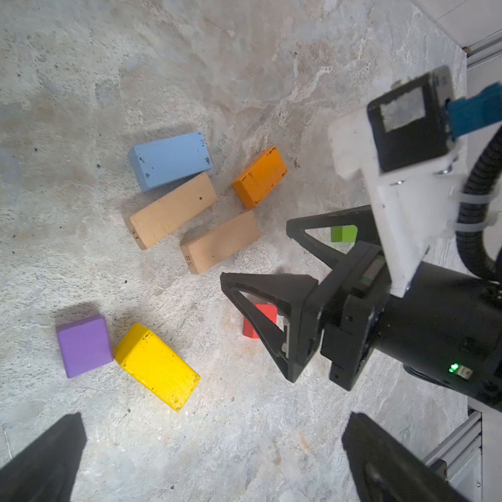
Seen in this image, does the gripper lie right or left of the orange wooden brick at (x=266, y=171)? Left.
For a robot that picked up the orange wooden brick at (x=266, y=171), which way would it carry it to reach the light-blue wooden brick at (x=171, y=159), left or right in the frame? Left.
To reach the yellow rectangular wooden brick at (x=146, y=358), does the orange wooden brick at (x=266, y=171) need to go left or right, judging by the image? Left.
